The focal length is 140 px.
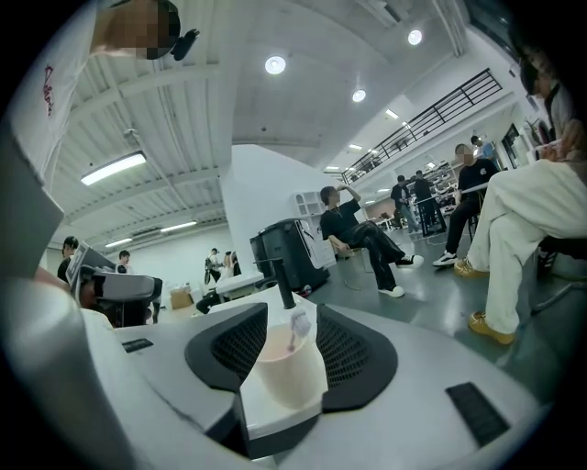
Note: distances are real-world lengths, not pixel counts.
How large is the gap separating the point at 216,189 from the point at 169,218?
1802 mm

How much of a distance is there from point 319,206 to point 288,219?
5.645 feet

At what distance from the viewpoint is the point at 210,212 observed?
12.497ft

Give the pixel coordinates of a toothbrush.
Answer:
(296, 331)

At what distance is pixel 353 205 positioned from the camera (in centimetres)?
176.0

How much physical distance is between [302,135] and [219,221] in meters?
5.34

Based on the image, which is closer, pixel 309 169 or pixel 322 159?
pixel 309 169

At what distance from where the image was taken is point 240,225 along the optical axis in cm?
203.7

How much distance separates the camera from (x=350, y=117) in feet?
16.15

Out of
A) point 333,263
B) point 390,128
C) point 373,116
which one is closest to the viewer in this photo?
point 333,263

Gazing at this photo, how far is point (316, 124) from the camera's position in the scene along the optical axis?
5218 millimetres

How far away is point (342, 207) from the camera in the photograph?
174.9 centimetres

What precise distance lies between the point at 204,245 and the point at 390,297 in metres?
5.28

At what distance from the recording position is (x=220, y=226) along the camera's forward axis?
4.74 m

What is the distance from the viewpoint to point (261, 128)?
4.73 meters

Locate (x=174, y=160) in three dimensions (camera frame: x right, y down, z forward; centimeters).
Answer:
(-196.8, -121.6, 170.8)

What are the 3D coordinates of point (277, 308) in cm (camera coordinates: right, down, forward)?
(-5.9, 27.2, 46.4)

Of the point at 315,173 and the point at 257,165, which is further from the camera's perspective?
the point at 315,173
